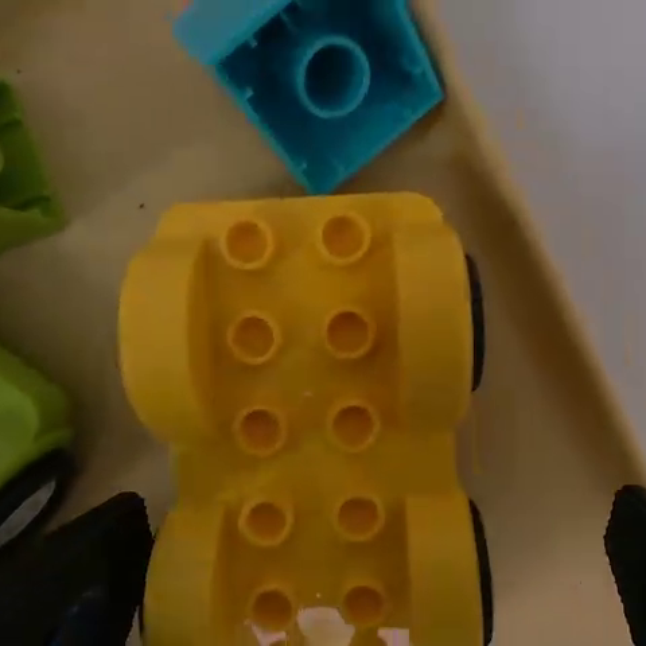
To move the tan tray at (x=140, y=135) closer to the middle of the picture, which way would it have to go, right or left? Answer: Right
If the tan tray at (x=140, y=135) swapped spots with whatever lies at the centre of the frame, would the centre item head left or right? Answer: Left
